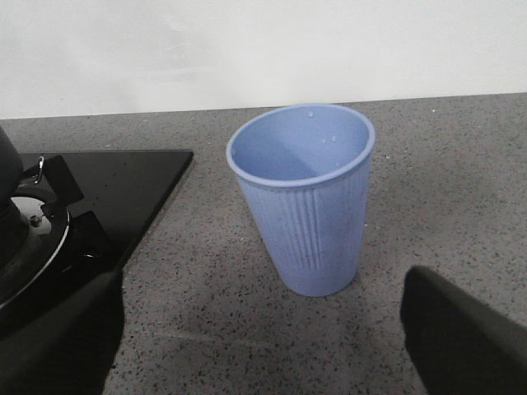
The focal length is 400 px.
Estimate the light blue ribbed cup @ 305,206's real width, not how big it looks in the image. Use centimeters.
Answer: ~7.0 centimeters.
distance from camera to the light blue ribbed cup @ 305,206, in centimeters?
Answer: ~19.9 centimeters.
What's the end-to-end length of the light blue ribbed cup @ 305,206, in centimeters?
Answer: ~11.6 centimeters.
